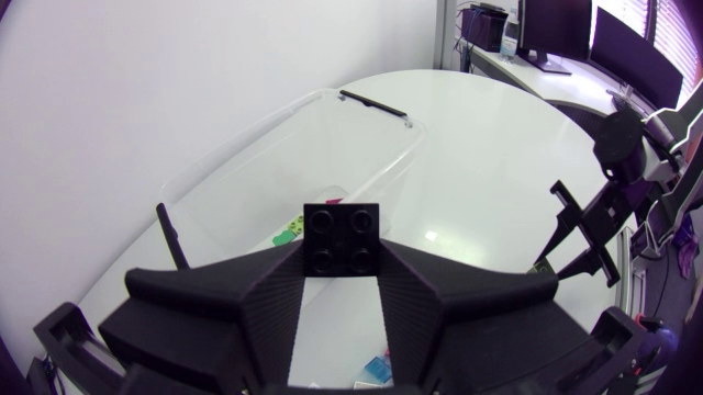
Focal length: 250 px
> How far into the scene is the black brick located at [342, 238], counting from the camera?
roughly 9.7 centimeters
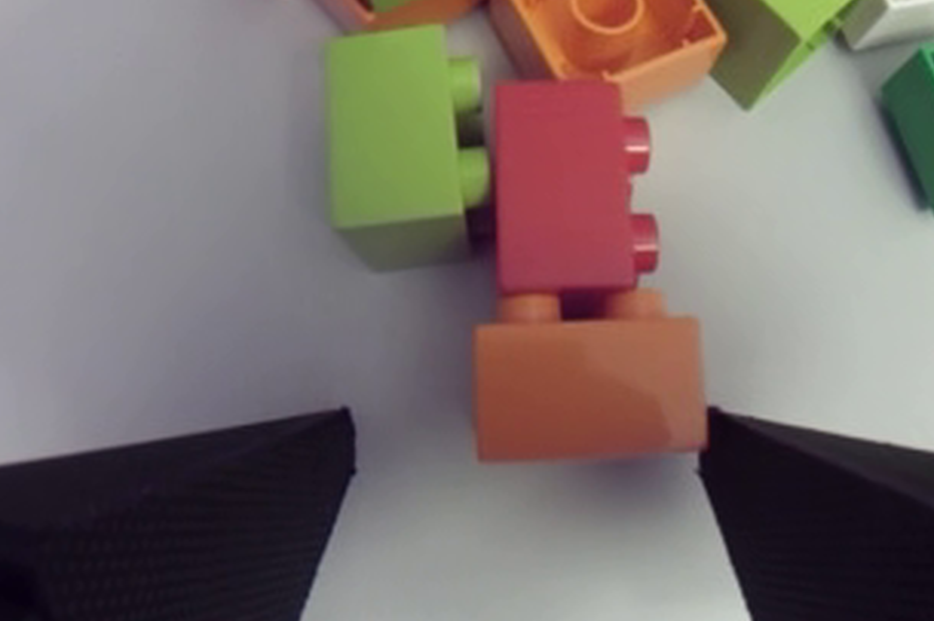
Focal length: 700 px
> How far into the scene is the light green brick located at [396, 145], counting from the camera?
roughly 9.9 centimeters
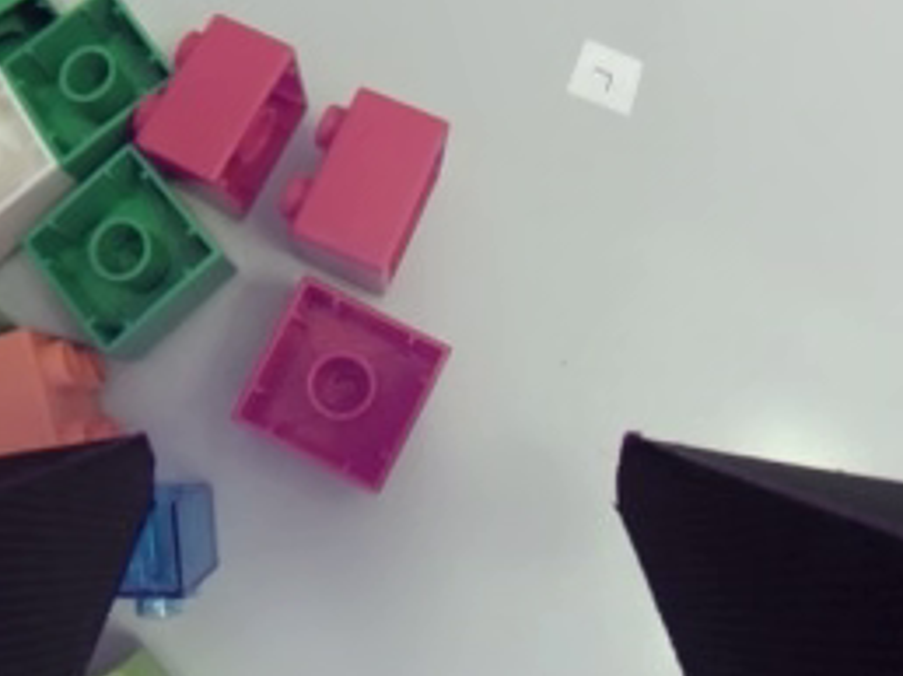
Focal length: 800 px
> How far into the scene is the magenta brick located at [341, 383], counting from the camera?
roughly 15.4 centimeters
